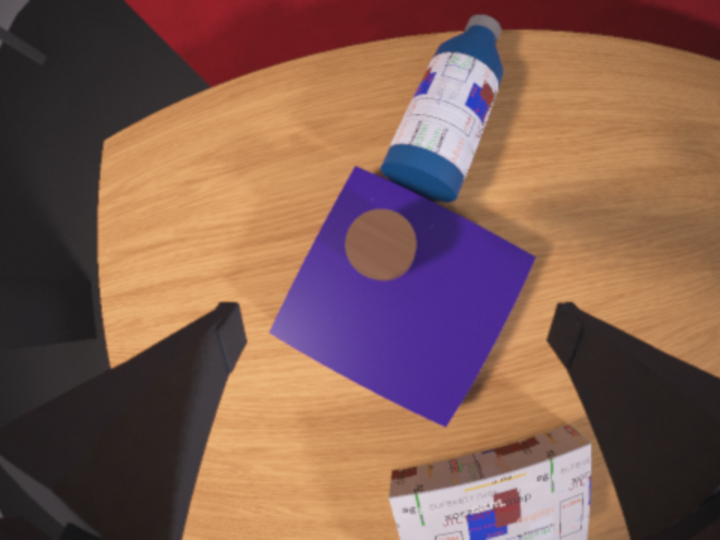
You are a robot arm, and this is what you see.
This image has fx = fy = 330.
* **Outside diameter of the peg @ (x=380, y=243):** 41 millimeters
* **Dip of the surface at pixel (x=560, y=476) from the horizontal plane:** 0°
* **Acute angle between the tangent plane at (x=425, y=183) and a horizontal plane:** 90°
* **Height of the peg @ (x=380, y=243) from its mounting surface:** 36 millimeters
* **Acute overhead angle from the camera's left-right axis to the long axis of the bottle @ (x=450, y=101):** 66°
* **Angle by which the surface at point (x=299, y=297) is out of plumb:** 90°
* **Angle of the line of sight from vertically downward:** 9°
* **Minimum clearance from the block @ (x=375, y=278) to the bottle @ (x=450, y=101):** 6 millimeters
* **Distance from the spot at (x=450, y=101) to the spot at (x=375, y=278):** 128 millimeters
